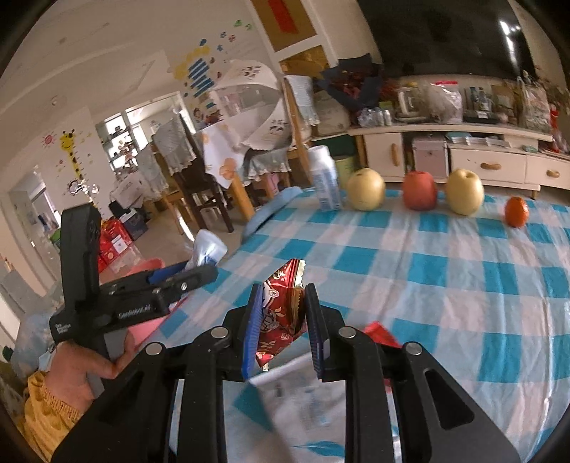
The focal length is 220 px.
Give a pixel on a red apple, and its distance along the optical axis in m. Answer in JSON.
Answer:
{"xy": [420, 190], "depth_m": 0.329}

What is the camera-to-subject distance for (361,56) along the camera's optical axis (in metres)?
1.078

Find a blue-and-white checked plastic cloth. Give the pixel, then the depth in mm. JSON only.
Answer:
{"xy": [445, 285], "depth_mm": 215}

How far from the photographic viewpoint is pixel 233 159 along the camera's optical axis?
134.0 cm

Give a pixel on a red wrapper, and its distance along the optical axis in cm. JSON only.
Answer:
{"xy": [281, 310], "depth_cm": 11.8}

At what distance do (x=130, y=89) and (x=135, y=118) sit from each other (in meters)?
0.830

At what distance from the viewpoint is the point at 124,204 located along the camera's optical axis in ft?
8.347

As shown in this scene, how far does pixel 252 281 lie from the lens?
0.351 m

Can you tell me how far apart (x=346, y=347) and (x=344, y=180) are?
1598 mm

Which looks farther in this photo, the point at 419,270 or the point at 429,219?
the point at 429,219

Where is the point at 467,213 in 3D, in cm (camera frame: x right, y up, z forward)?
(31.3, 3.9, 28.2)

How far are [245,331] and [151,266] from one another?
46.6 cm

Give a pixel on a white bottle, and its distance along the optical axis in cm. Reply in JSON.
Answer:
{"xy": [324, 181], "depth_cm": 42.4}

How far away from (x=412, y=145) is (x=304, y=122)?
2.322 feet

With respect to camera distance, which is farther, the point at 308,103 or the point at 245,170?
the point at 245,170

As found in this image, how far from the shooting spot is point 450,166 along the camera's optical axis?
99.0 centimetres

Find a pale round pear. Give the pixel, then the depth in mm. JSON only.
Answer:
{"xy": [365, 188], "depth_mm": 381}

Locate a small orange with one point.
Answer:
(516,212)

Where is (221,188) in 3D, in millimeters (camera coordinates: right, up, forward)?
(-464, 340, 1498)

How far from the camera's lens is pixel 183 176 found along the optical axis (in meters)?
1.541

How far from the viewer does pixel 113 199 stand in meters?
2.465

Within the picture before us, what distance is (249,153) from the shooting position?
1.518 meters

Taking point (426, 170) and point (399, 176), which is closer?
point (426, 170)
